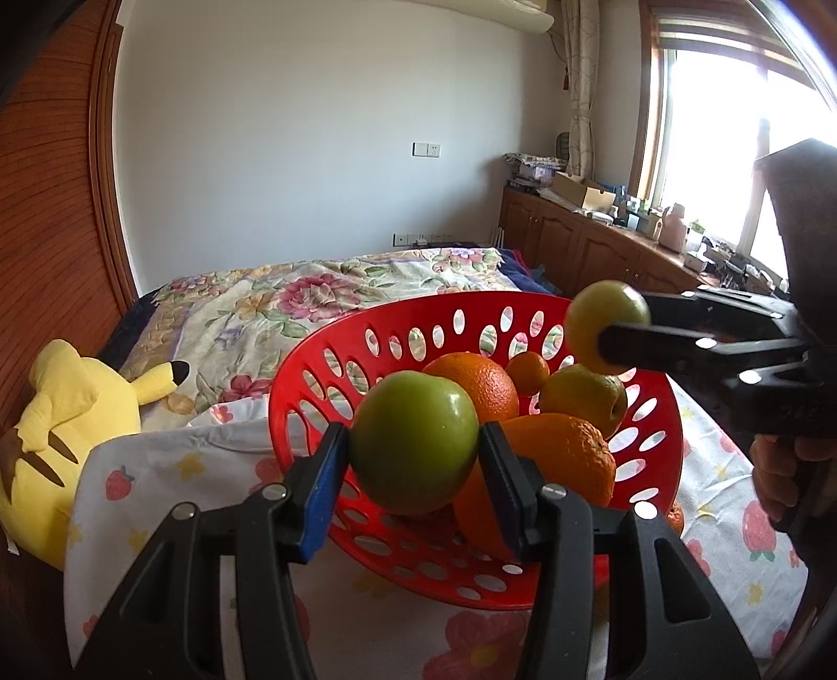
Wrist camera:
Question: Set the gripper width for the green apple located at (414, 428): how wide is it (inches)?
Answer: 1.7 inches

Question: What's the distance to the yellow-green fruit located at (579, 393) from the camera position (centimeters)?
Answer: 17.6 centimeters

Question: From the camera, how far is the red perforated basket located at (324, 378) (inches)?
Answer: 7.4 inches

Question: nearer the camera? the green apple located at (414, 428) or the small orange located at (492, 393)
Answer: the green apple

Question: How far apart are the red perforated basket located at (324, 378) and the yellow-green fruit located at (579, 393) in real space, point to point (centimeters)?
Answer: 15.6 centimeters

